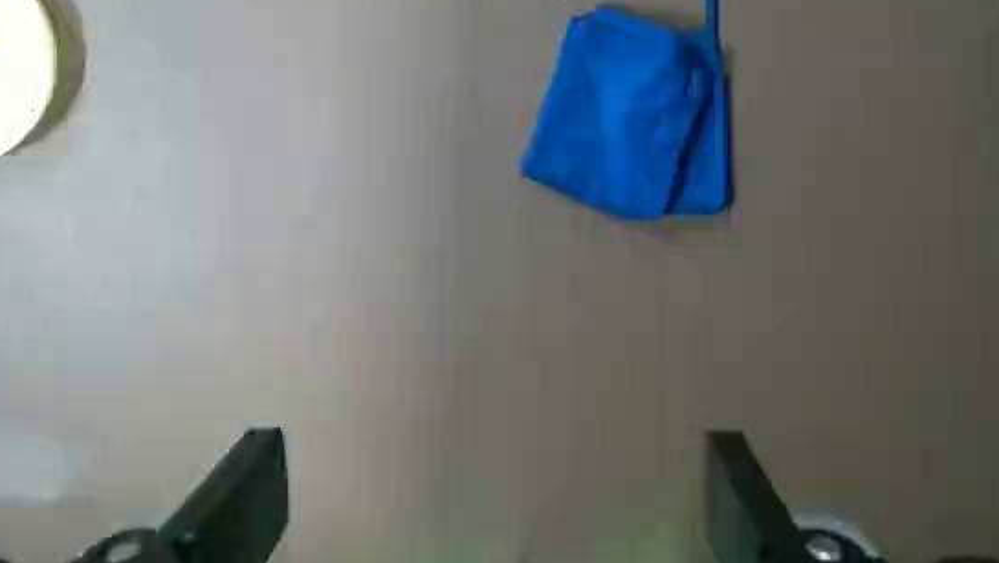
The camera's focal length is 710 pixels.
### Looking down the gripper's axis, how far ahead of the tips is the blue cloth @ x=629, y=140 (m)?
0.403 m

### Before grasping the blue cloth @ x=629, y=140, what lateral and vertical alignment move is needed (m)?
right: 0.077 m, up: 0.046 m

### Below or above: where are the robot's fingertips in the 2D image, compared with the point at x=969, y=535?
above

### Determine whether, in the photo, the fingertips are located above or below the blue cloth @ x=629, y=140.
below

